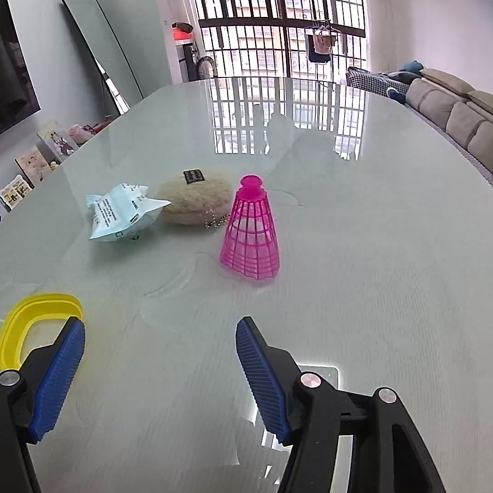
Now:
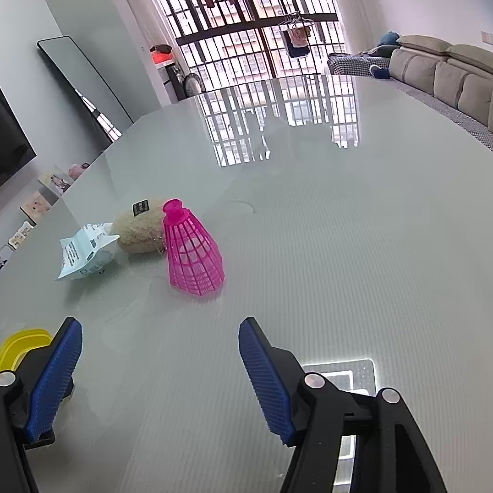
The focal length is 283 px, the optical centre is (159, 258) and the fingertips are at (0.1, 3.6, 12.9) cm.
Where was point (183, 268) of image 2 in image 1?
[246, 248]
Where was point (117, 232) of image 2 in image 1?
[165, 197]
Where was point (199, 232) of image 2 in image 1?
[269, 215]
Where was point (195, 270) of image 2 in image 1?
[260, 252]
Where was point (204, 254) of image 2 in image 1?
[271, 237]
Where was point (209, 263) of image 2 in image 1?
[273, 248]
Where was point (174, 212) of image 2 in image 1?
[250, 188]
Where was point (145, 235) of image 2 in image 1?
[197, 206]
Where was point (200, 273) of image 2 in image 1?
[264, 256]
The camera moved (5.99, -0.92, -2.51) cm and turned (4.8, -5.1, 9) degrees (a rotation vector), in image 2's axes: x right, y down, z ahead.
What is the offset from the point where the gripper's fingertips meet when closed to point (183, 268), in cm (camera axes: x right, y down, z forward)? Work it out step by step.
Match in image 1: (246, 248)
Lens distortion: small
Without the rotation = (246, 248) rotated by (-4.8, 5.1, -9) degrees = (273, 256)
Parallax in x = 273 - 183 = 90 px
Pixels from centre = 273 - 159 = 114 px
Depth = (focal length × move right - pixels from centre × move ahead) / parallax = (283 × 5.99 - 114 × (-2.51)) / 90 = (1695.17 - (-286.14)) / 90 = 1981.31 / 90 = 22.0 cm
Right of the camera = (x - centre x) × depth / focal length = (183 - 159) × 22.0 / 283 = 1.9 cm
Down from the camera = (y - centre y) × depth / focal length = (268 - 258) × 22.0 / 283 = 0.8 cm
From the fingertips = (right, down, depth) - fingertips = (1.9, 0.8, 22.0) - (0.1, 3.6, 12.9) = (1.8, -2.8, 9.1) cm
Between the fingers? no
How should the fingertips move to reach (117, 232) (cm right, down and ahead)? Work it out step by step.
Match in image 1: (165, 197)
Lens distortion: small
Without the rotation = (165, 197) rotated by (-4.8, 5.1, -9) degrees = (182, 219)
Parallax in x = 182 - 117 = 65 px
Pixels from centre = 182 - 159 = 23 px
Depth = (focal length × move right - pixels from centre × move ahead) / parallax = (283 × 5.99 - 23 × (-2.51)) / 65 = (1695.17 - (-57.73)) / 65 = 1752.9 / 65 = 27.0 cm
Right of the camera ≈ -4.2 cm
Down from the camera ≈ -2.5 cm
From the fingertips = (right, down, depth) - fingertips = (-4.2, -2.5, 27.0) - (0.1, 3.6, 12.9) = (-4.3, -6.1, 14.1) cm
Between the fingers? no
